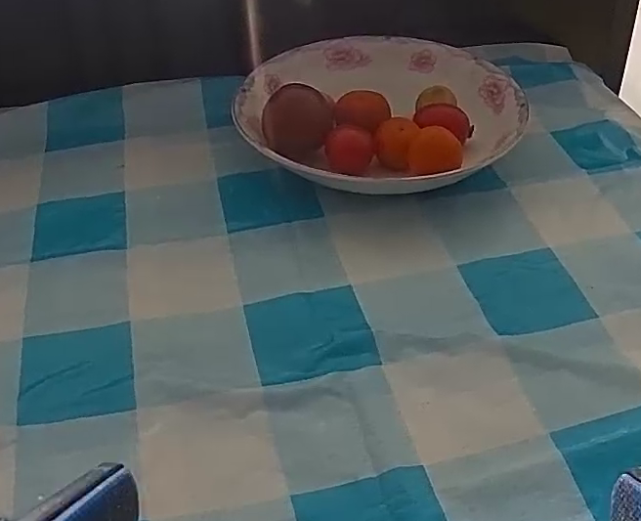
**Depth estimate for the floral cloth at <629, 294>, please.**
not in the image

**Camera distance of pixel <99, 43>?**
47.0cm

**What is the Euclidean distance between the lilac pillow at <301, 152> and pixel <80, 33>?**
not in frame

